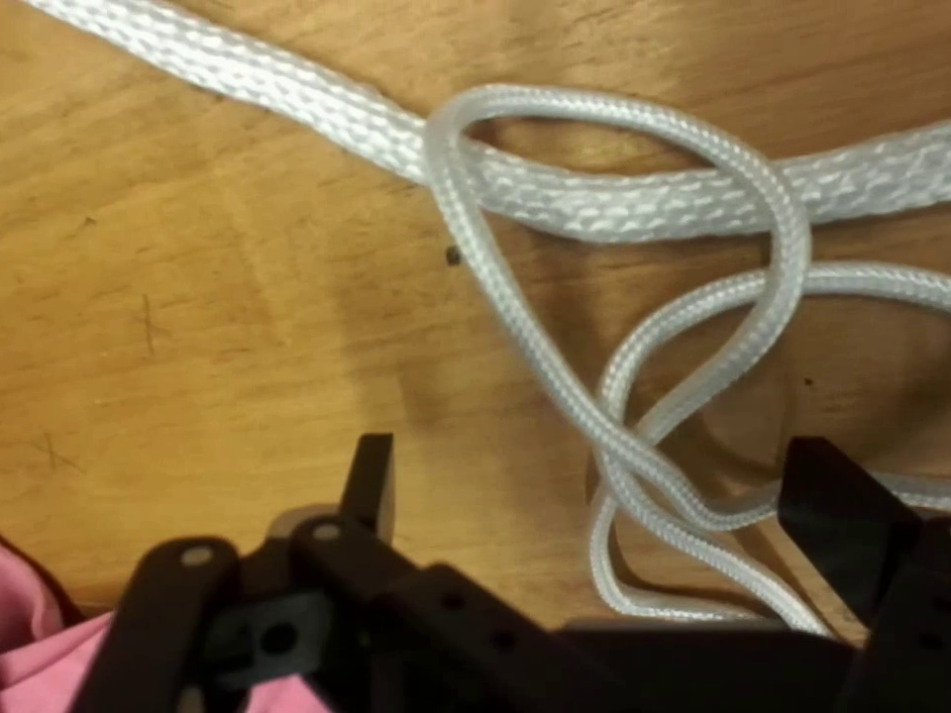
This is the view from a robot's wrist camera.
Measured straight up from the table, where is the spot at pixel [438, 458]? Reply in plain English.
Its height is 0.0 centimetres.

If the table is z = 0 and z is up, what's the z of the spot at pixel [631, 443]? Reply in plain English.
It's 2.1 centimetres up.

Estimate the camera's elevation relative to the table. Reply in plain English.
The camera is at 15.8 centimetres.

